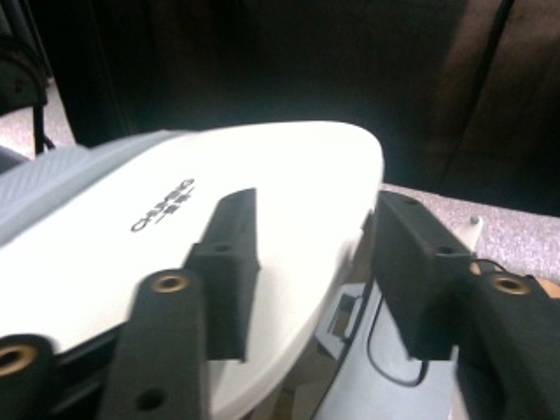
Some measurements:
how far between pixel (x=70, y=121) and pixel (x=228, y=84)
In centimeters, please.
54.6 cm
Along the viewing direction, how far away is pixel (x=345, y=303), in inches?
5.6 in
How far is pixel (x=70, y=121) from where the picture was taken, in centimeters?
128.1 cm
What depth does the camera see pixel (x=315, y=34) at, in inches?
44.3 in
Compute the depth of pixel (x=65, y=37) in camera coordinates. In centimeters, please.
113.0 cm
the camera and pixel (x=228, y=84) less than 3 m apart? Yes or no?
Yes
